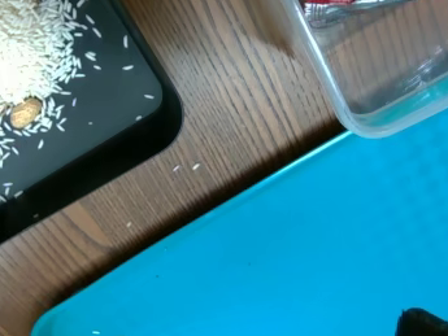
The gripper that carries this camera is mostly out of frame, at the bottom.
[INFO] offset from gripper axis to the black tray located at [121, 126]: left: 0.049 m, then down: 0.021 m
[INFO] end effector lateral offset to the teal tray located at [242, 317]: right: 0.040 m
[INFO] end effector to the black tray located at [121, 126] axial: 0.191 m
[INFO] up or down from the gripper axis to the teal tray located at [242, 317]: down
